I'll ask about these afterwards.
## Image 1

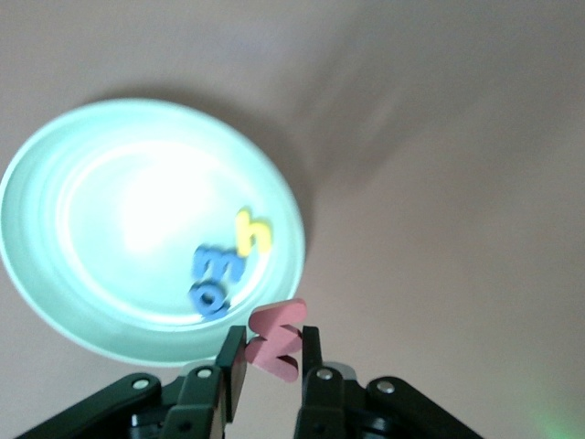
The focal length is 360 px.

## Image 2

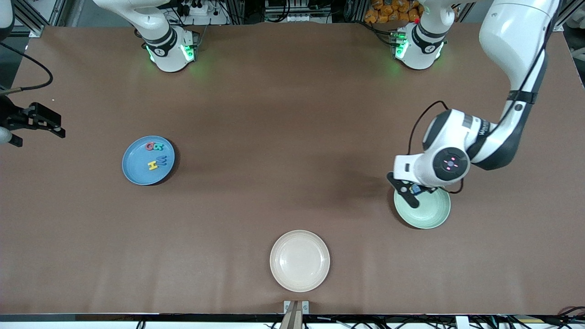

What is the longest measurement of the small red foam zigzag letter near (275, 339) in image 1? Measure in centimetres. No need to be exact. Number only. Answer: 3
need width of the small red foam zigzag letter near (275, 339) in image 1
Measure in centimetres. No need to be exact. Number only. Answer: 2
